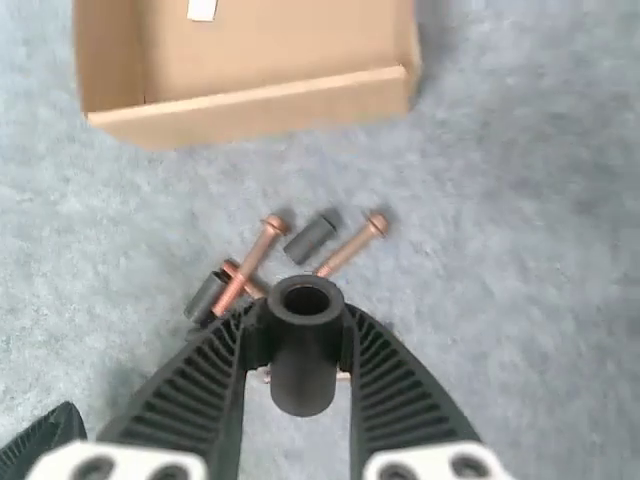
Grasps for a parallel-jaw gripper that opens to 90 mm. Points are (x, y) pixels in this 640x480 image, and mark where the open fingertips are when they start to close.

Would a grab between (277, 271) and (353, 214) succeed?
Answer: Yes

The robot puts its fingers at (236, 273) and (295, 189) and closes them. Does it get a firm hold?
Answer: No

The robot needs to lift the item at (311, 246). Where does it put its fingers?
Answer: [[280, 279], [345, 198]]

